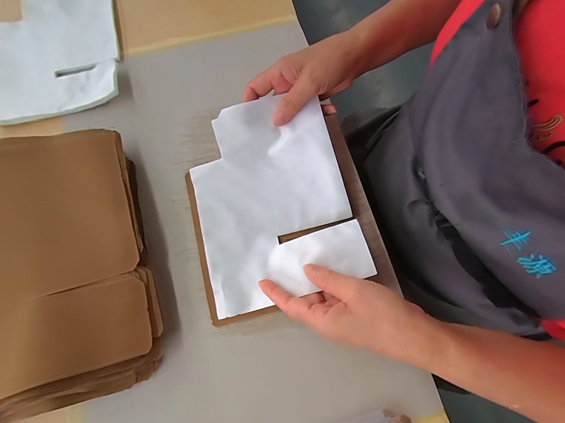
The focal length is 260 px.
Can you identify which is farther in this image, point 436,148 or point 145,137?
point 145,137

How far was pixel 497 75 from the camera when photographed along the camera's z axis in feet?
0.58

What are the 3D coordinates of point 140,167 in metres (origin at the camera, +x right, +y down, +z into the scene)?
(-0.186, -0.058, 0.342)

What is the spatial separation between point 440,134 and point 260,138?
0.19 meters

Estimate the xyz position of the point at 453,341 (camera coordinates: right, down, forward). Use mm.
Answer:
(127, 96, 194)

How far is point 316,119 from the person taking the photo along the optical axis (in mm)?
299

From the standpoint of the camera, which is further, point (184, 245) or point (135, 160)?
point (135, 160)

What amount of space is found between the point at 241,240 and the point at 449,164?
0.23m

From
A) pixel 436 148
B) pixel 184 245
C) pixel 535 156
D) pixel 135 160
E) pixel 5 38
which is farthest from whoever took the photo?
pixel 5 38

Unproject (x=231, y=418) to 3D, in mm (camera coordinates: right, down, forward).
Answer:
(-53, 212, 268)

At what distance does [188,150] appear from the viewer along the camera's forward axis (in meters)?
0.35

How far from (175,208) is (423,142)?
0.29 metres

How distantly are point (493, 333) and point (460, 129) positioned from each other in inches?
6.81

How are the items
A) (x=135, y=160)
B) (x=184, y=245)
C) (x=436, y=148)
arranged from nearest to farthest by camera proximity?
(x=436, y=148), (x=184, y=245), (x=135, y=160)

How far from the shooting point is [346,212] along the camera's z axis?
1.000 feet

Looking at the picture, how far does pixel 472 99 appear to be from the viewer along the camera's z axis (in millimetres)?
203

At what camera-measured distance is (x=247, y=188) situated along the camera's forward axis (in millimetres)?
323

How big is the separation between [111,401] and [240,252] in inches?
7.67

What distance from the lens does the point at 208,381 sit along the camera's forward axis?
0.28 meters

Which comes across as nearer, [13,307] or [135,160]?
[13,307]

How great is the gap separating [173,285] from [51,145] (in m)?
0.21

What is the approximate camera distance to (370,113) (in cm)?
46.8

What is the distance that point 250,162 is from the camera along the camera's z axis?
324 millimetres
